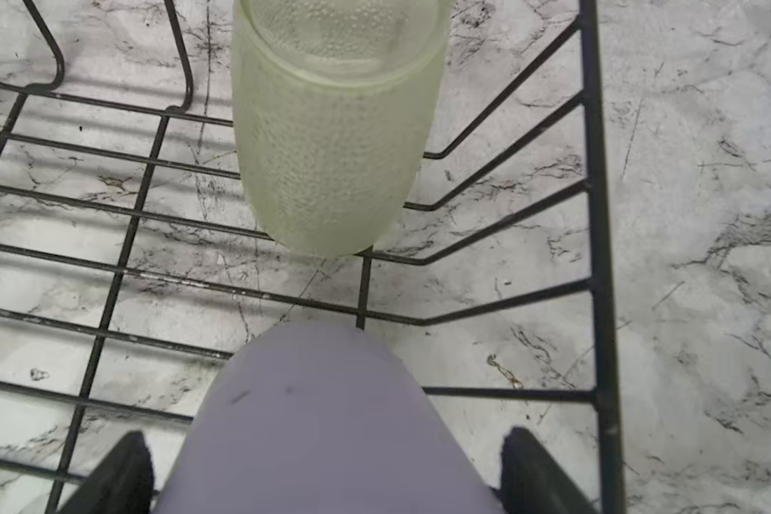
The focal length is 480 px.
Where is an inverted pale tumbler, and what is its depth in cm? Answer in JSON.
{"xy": [336, 77], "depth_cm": 11.7}
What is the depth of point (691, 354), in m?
0.227
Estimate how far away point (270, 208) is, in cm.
17.5
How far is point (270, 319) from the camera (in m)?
0.229
